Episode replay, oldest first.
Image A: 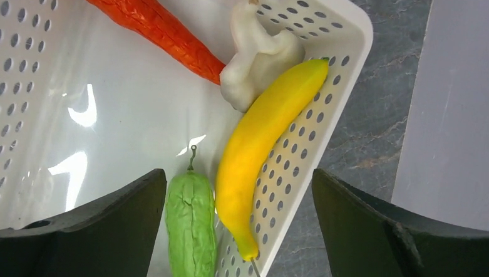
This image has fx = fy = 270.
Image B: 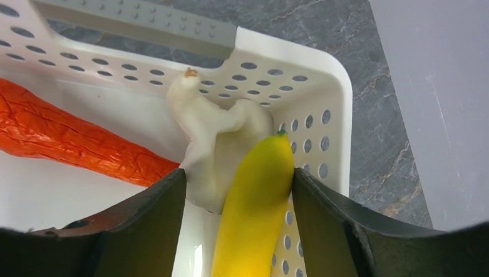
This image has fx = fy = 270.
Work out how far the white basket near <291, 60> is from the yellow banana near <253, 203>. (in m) approx. 0.073m
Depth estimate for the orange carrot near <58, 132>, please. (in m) approx. 0.139m
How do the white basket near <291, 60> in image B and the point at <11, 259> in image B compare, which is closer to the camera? the point at <11, 259> in image B
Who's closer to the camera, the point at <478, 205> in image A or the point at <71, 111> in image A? the point at <71, 111> in image A
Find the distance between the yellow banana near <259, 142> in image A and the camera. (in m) approx. 0.225m
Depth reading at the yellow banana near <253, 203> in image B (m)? approx. 0.138m
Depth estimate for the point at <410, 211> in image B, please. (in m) approx. 0.255m
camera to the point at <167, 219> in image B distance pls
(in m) approx. 0.107m
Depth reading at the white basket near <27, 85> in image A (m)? approx. 0.181m
